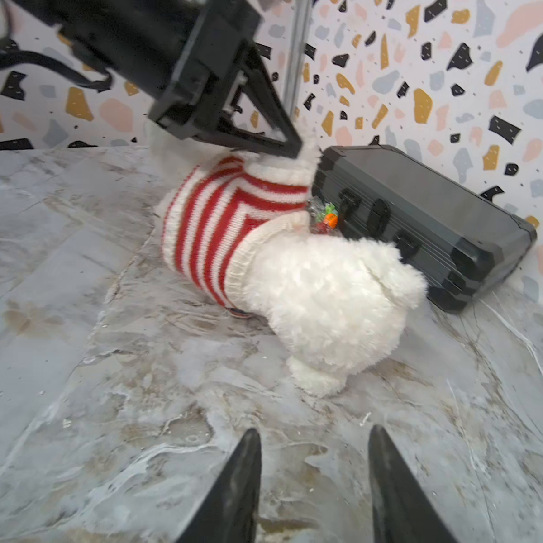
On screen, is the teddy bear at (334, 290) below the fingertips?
no
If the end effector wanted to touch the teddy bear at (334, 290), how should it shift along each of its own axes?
right by 2 cm, down by 4 cm and forward by 15 cm
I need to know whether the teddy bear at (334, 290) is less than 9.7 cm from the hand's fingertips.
no
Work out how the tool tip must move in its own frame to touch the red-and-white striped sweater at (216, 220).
left by 8 cm, up by 1 cm and forward by 18 cm
